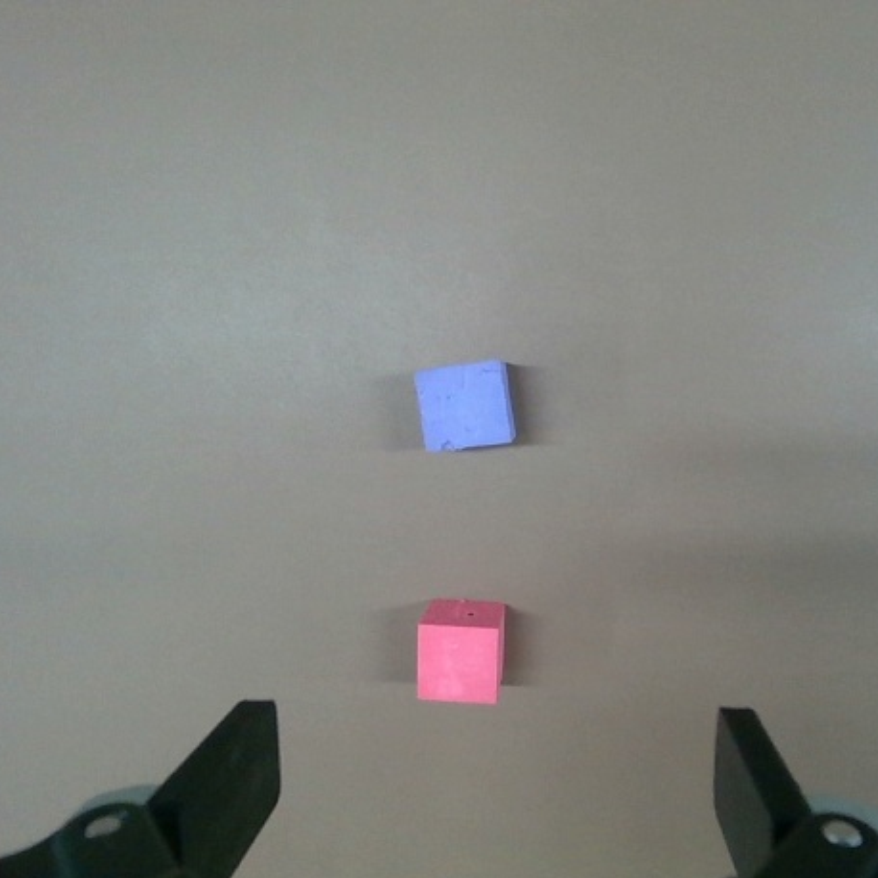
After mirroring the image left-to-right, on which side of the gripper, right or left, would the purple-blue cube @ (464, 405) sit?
right
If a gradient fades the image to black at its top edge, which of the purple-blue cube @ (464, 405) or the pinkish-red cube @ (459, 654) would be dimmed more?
the purple-blue cube
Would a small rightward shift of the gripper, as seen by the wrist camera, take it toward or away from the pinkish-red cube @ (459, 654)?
away from
